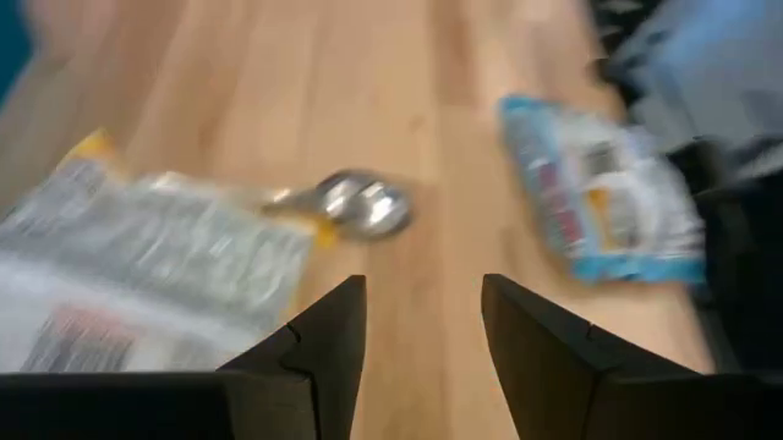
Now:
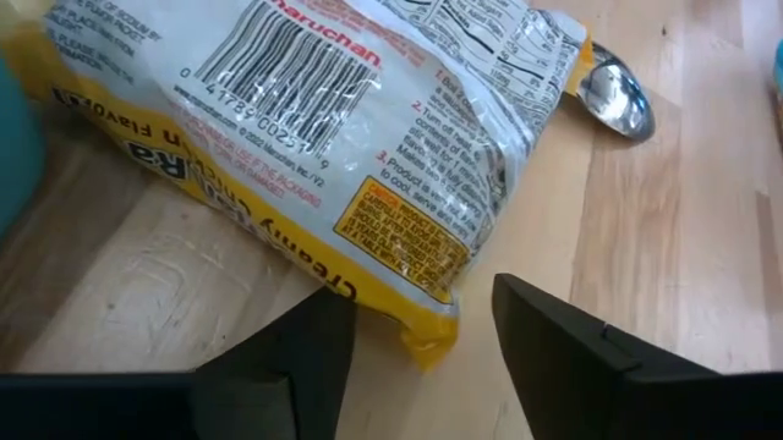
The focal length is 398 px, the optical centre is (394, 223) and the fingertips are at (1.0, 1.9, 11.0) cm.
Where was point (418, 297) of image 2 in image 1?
out of view
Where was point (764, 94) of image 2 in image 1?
[500, 144]
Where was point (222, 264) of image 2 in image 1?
out of view
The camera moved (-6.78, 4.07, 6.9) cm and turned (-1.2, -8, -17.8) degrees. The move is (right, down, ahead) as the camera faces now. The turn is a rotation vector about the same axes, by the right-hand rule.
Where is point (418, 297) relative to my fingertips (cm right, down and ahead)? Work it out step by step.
Same point in image 1: out of view, so can't triangulate
Estimated depth: about 8.6 cm
Right of the camera = (x - centre x) * depth / focal length = (418 - 394) * 8.6 / 398 = 0.5 cm
Down from the camera = (y - centre y) * depth / focal length = (297 - 223) * 8.6 / 398 = 1.6 cm
Offset = (right, down, depth) - fingertips = (0.5, 1.6, 8.6) - (1.0, 1.9, 11.0) = (-0.5, -0.3, -2.4) cm
Is that point where the fingertips would close? maybe
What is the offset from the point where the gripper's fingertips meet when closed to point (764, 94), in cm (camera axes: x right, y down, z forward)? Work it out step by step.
Same point in image 1: (500, 144)
Lens distortion: small
With the camera's turn undone = (500, 144) rotated by (1.2, 8, 17.8) degrees = (584, 178)
Shift in x = 584 - 764 = -180 px
Pixels from centre = 584 - 394 = 190 px
Depth = (focal length * move right - pixels from centre * move ahead) / shift = (398 * (-6.78) - 190 * 6.9) / (-180) = (-2698.44 - 1311) / (-180) = -4009.44 / (-180) = 22.3 cm
Right of the camera: about 21.0 cm
Down from the camera: about -7.3 cm
Offset = (right, down, depth) - fingertips = (21.0, -7.3, 22.3) - (1.0, 1.9, 11.0) = (20.0, -9.2, 11.3) cm
Is that point where the fingertips would close? no
